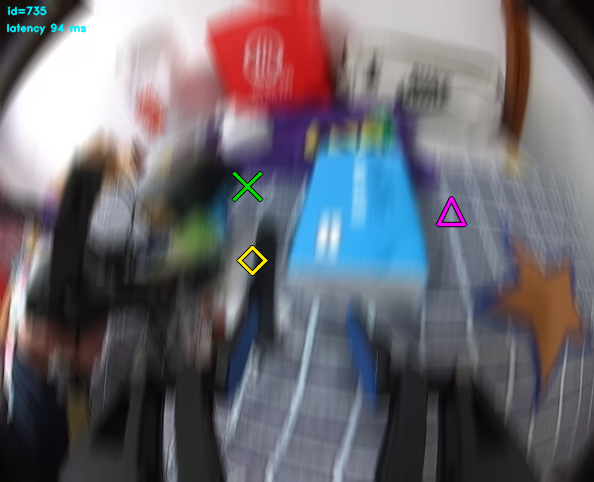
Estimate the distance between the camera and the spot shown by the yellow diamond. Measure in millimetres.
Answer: 190 mm
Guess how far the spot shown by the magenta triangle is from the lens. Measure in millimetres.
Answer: 206 mm
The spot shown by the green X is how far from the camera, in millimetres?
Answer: 293 mm
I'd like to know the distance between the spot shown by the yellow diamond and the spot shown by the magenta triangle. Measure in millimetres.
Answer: 210 mm
